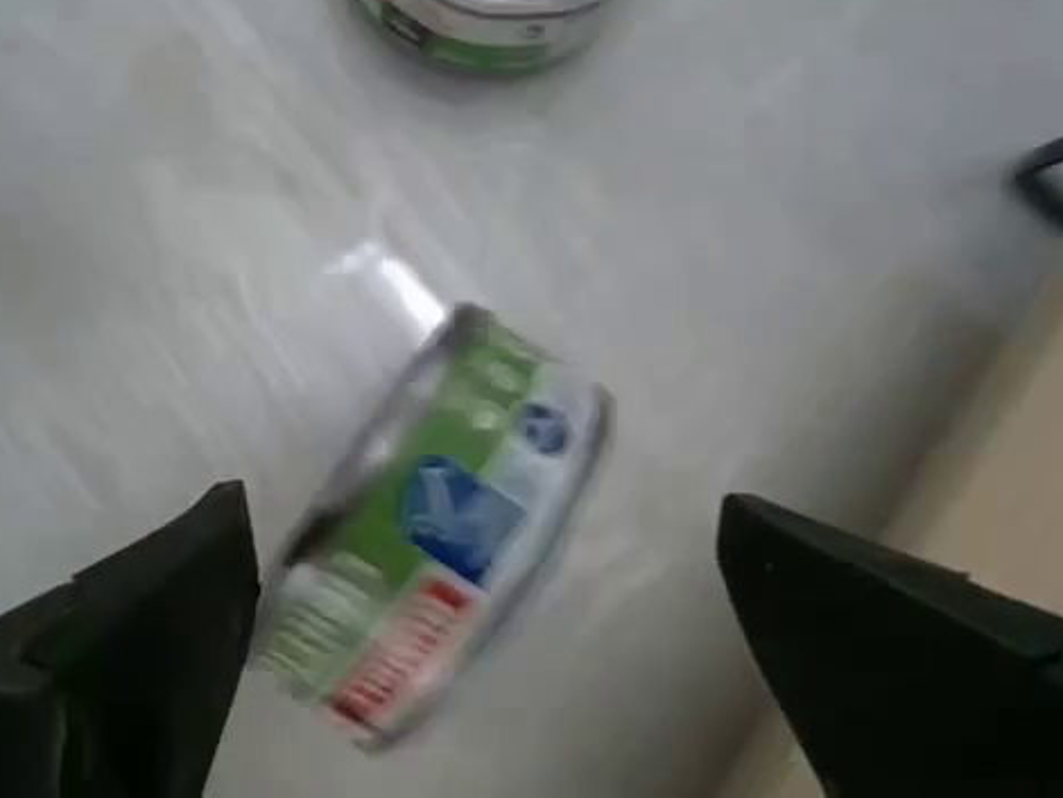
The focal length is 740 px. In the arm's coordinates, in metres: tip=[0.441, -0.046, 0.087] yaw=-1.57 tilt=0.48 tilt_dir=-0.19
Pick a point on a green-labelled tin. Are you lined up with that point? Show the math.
Green-labelled tin: at (433, 527)
Where the gripper would land: (498, 519)
Gap right in the picture ~ -0.011 m
Gap up in the picture ~ -0.001 m
Picture right, in the arm's axes = (cos(yaw), sin(yaw)) = (cos(-1.57), sin(-1.57)) = (0.001, -1.000)
Picture up, in the arm's axes = (-sin(yaw), cos(yaw)) = (1.000, 0.001)
Move = gap right * picture right + gap up * picture up = -0.011 * (0.001, -1.000) + (-0.001) * (1.000, 0.001) = (-0.001, 0.011) m
Target = tip + move = (0.441, -0.046) + (-0.001, 0.011) = (0.440, -0.035) m
Length of the move = sqrt((-0.001)**2 + 0.011**2) = 0.011 m
Lined up (within 0.02 m)? 0.011 < 0.02, so yes
